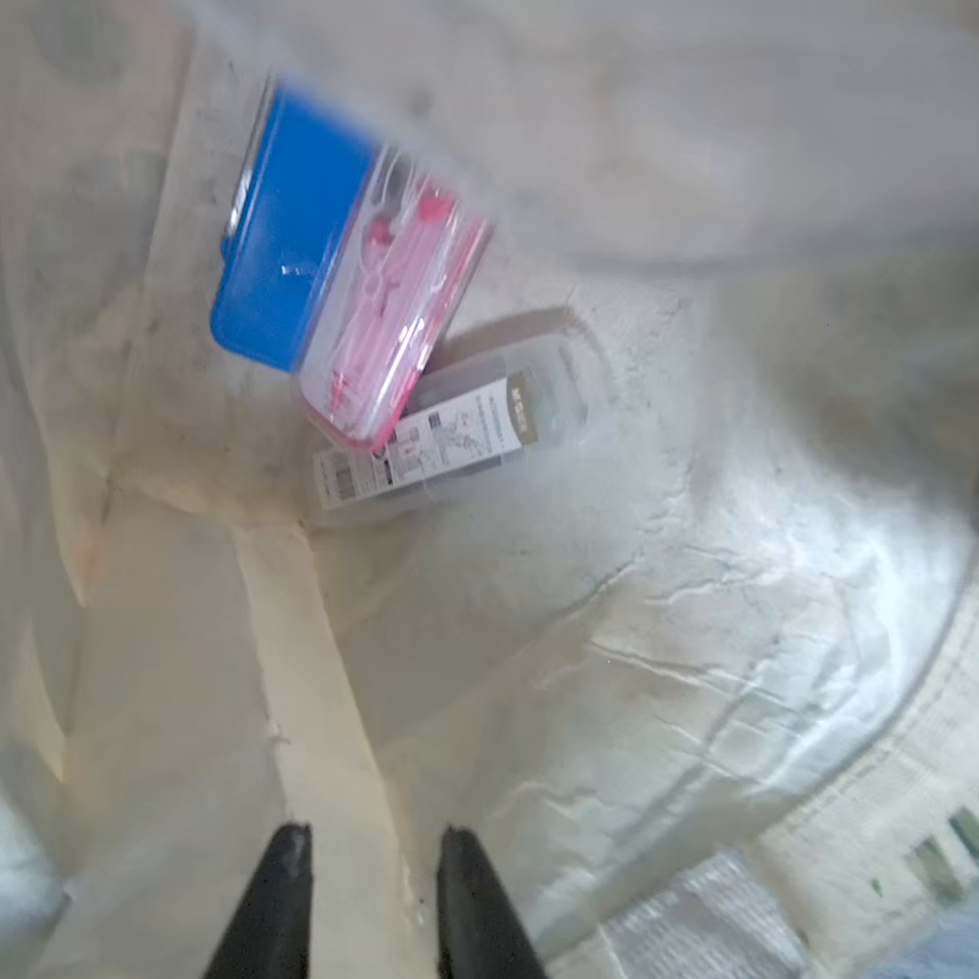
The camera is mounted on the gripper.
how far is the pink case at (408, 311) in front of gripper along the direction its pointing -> Looking down the gripper's axis, the fingertips are behind the pink case at (408, 311) by 0.178 m.
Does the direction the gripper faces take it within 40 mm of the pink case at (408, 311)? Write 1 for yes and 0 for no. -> 1
